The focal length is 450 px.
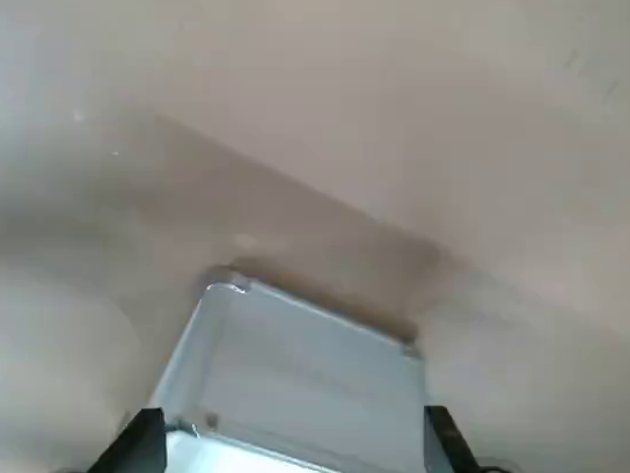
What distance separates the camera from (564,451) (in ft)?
1.28

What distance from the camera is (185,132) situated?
0.25 meters

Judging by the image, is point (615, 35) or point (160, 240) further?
point (160, 240)

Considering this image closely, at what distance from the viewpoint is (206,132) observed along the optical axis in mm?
246

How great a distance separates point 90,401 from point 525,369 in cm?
35.9

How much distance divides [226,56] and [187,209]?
0.09 metres

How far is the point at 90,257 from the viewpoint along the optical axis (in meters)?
0.30

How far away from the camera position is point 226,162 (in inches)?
10.05

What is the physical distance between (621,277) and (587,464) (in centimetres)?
22.4

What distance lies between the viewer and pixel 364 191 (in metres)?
0.26

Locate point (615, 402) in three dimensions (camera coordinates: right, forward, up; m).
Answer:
(0.244, 0.351, -0.135)

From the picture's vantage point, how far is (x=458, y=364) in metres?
0.34

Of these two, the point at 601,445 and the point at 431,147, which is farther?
the point at 601,445

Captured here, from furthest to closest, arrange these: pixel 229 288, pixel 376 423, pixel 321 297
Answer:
pixel 321 297
pixel 229 288
pixel 376 423

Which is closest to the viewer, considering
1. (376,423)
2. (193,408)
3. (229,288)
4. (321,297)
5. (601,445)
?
(193,408)

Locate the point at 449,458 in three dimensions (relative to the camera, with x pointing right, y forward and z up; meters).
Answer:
(0.032, 0.104, -0.053)

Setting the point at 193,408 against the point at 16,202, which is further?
the point at 16,202

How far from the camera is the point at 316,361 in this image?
0.843ft

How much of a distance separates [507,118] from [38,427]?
46.1cm

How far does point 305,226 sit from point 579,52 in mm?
168

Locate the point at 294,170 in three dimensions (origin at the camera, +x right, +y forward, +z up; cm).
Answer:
(-1.1, 25.6, 3.7)

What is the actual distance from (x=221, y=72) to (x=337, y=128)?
2.56 inches

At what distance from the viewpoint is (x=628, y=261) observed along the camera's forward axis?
10.93 inches
